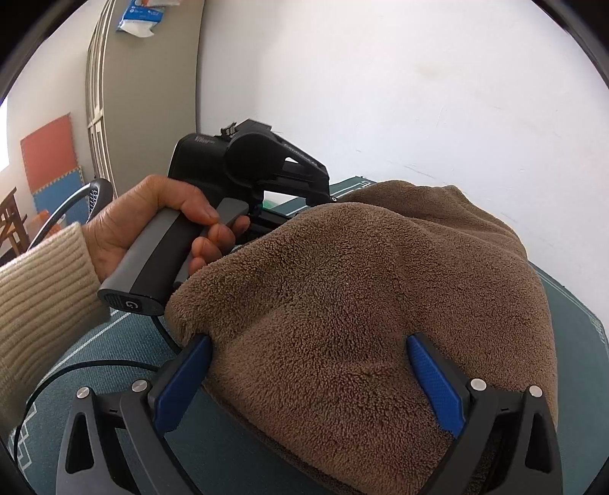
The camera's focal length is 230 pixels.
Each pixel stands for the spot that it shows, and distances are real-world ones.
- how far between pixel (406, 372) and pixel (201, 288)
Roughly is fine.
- 103 millimetres
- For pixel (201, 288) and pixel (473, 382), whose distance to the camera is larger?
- pixel (201, 288)
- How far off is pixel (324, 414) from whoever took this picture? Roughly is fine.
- 80 millimetres
